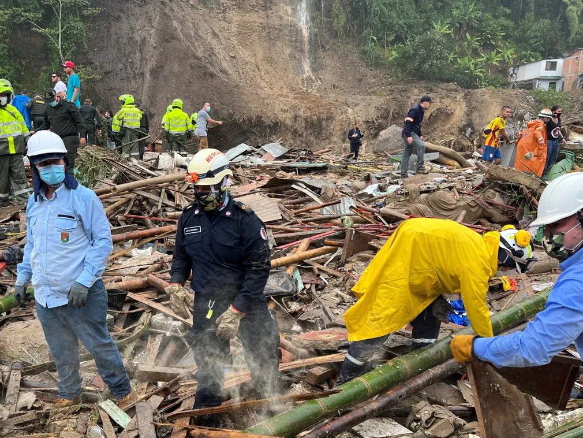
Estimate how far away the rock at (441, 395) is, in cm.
410.9
